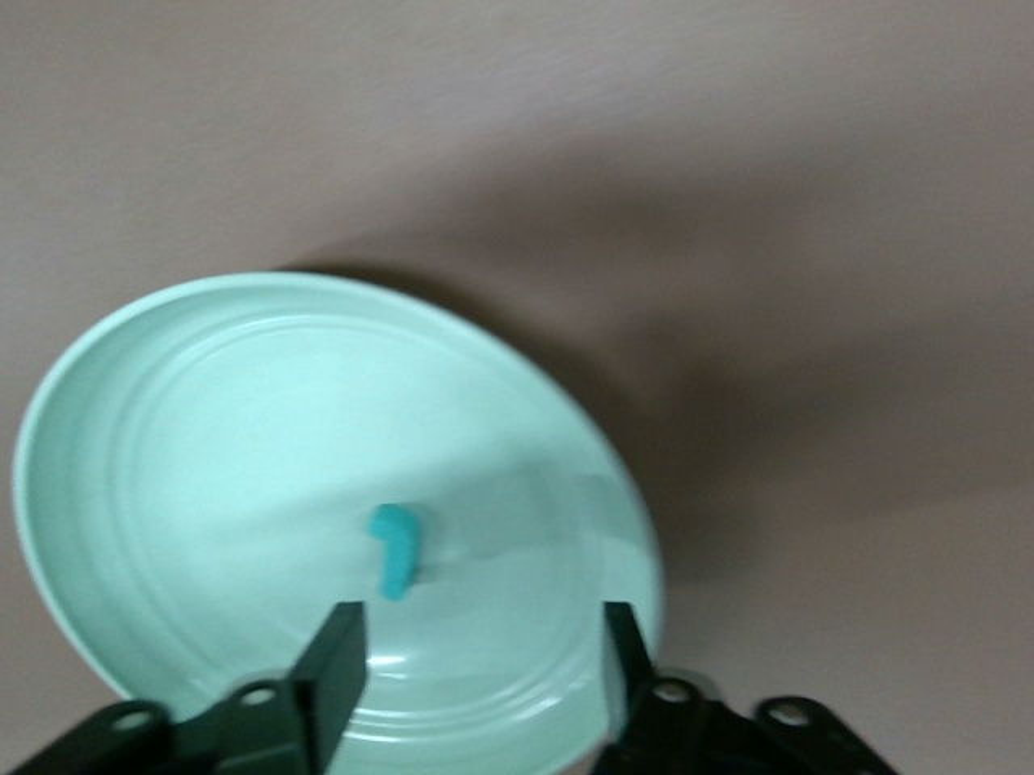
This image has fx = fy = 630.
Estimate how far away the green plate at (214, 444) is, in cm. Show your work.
Real size ≈ 18.9 cm
Edge pixels: (27, 412), (656, 634)
Size in the image = √((656 − 27)² + (634 − 412)²) = 667 px
Distance = focal length × real size ÷ size in the image = 630 × 18.9 ÷ 667 = 17.9 cm
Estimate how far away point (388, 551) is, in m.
0.202
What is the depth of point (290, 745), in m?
0.093
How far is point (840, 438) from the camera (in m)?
0.181
